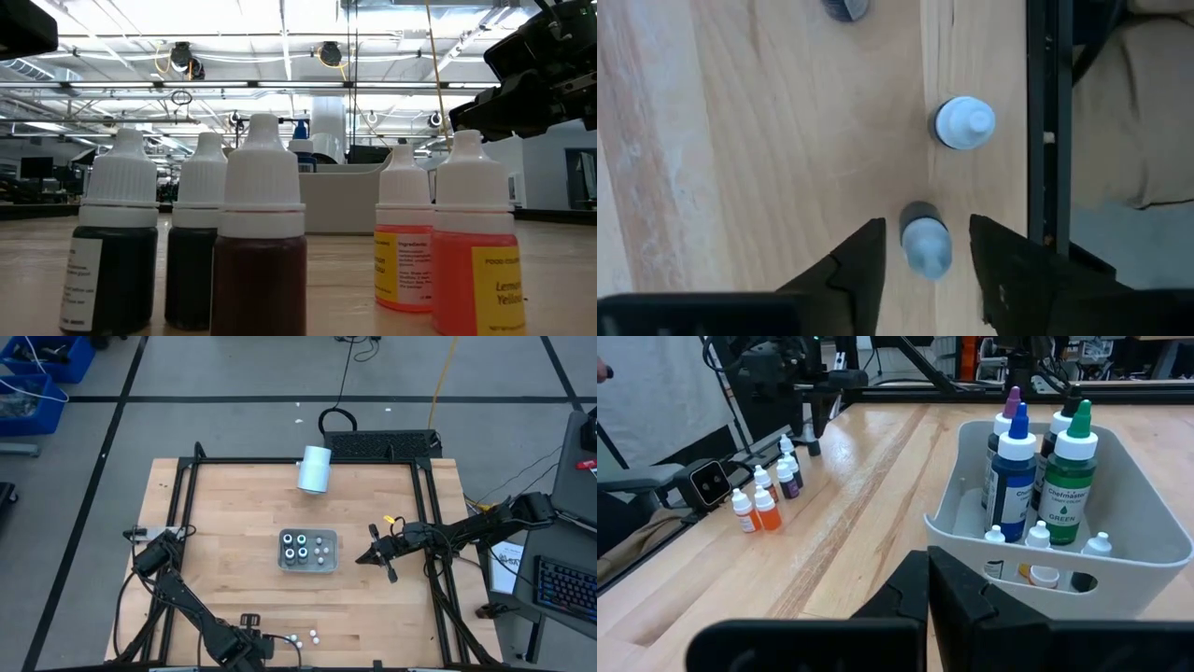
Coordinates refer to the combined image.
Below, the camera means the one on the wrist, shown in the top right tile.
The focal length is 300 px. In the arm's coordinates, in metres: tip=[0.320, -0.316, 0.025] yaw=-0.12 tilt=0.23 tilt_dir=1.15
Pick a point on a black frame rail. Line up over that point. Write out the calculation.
Black frame rail: at (1043, 140)
Spot straight below the gripper: (925, 223)
Error right in the image ≈ 0.057 m
Error up in the image ≈ 0.029 m
Image right, in the arm's axes = (cos(yaw), sin(yaw)) = (cos(-0.12), sin(-0.12)) = (0.993, -0.120)
Image up, in the arm's axes = (-sin(yaw), cos(yaw)) = (0.120, 0.993)
Move = error right × image right + error up × image up = 0.057 × (0.993, -0.120) + 0.029 × (0.120, 0.993) = (0.060, 0.022) m
Target = tip + move = (0.320, -0.316) + (0.060, 0.022) = (0.380, -0.294) m
Length of the move = √(0.060² + 0.022²) = 0.064 m
Lined up already (within 0.02 m)? 0.064 ≥ 0.02, so no
